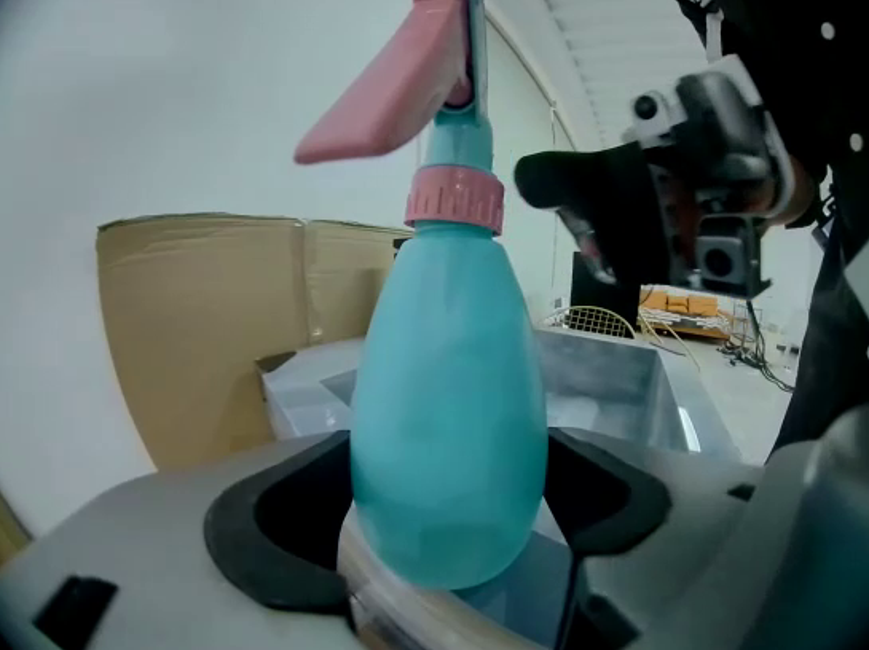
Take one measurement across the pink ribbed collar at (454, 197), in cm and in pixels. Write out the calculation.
Physical span ≈ 3.4 cm
Endpoints: (409, 192), (503, 203)
Apparent span = √((503 − 409)² + (203 − 192)²) = 95 px
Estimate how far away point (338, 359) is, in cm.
32.3
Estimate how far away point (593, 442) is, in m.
0.08
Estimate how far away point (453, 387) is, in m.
0.07
